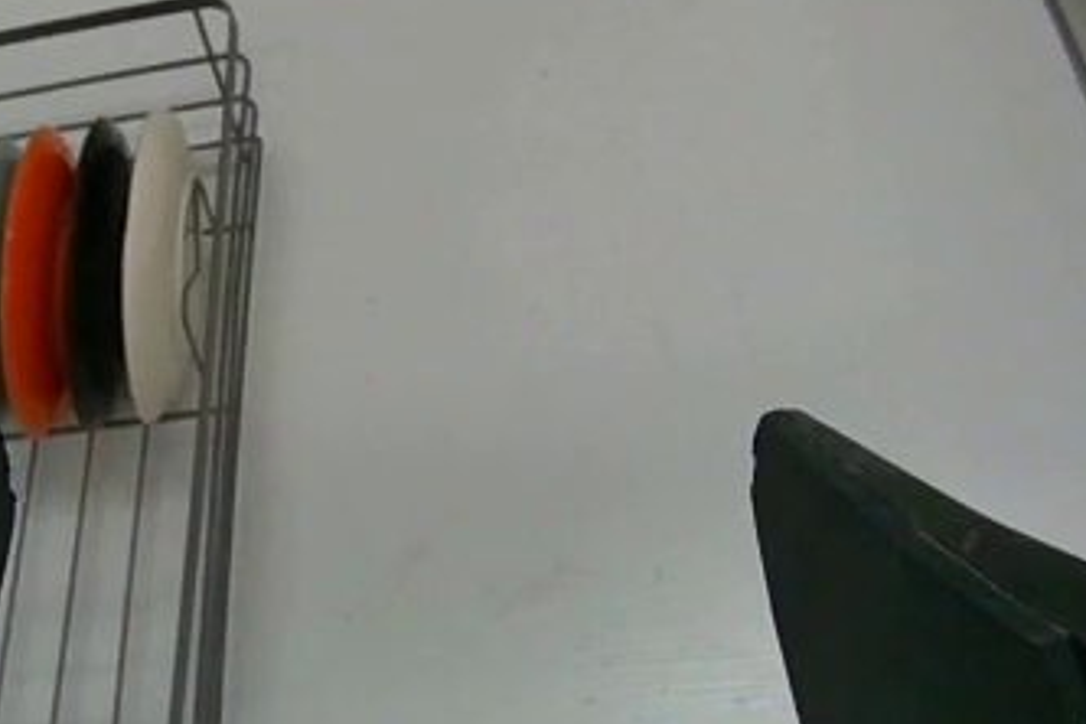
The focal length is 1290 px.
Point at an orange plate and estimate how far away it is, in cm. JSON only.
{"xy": [44, 184], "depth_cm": 57.5}
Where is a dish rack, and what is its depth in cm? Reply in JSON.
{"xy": [96, 722], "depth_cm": 58.4}
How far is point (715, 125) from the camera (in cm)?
68.1
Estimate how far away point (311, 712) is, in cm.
56.1
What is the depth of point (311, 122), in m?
0.75
